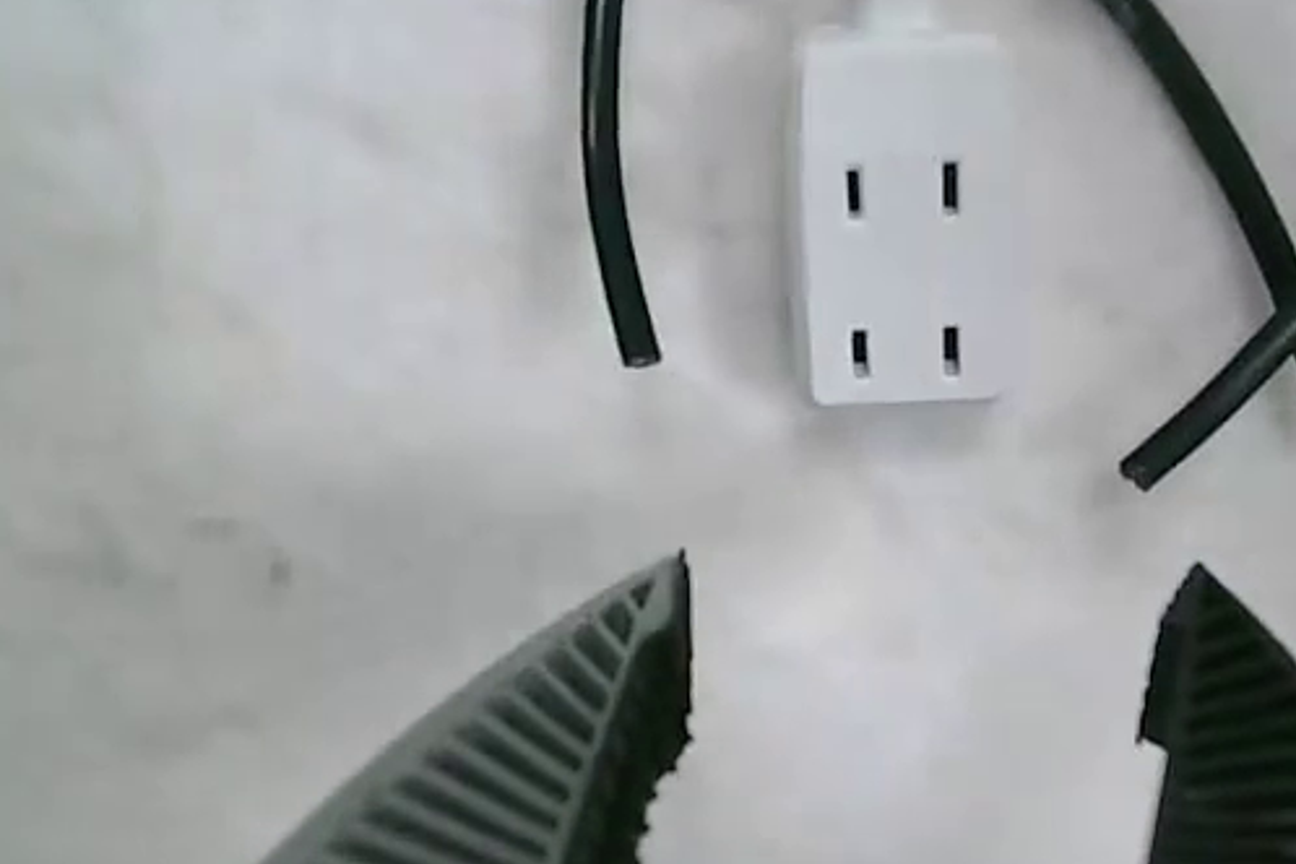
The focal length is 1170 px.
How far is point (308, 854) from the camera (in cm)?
8.4
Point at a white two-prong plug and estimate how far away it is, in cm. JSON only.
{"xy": [906, 316], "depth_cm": 16.8}
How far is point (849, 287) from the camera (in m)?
0.167
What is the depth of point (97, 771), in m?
0.210
